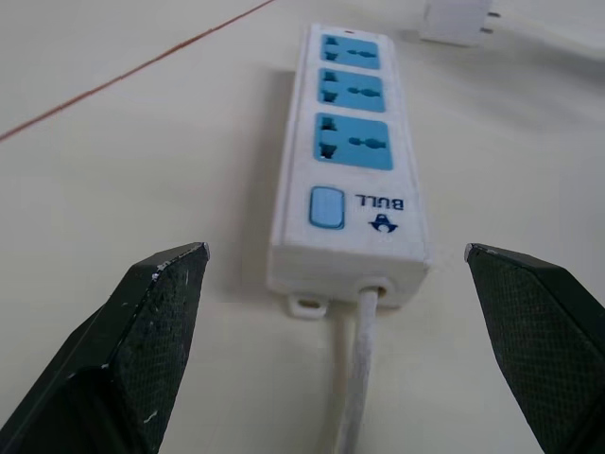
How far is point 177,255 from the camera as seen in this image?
0.273 feet

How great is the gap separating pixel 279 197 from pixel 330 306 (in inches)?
1.85

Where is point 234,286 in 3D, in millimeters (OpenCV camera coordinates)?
(-26, 22, 144)

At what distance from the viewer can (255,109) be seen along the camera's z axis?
0.226 meters

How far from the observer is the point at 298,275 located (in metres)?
0.129

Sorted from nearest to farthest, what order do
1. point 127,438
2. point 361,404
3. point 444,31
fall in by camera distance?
point 127,438, point 361,404, point 444,31

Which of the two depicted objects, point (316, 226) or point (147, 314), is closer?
point (147, 314)

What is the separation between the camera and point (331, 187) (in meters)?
0.134

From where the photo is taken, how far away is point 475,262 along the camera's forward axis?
0.319 ft

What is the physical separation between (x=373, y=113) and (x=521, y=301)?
116mm

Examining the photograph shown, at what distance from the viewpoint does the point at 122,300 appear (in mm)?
65

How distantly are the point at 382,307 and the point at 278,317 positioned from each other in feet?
0.130

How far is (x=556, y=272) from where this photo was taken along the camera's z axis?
0.074 metres

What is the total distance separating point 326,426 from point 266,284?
0.055 metres

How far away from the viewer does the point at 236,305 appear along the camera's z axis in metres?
0.138

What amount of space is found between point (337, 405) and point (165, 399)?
65mm

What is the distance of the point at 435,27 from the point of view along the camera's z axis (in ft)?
1.015

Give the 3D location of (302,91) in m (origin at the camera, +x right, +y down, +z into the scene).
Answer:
(0.000, -0.065, 0.175)

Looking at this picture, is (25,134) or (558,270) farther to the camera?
(25,134)

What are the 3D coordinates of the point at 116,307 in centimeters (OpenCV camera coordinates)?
(-3.2, 1.4, 6.4)

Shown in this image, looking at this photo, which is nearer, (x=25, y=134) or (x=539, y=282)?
(x=539, y=282)

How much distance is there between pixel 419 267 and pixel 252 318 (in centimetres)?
6.1

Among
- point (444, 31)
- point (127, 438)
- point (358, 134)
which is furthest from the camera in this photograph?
point (444, 31)
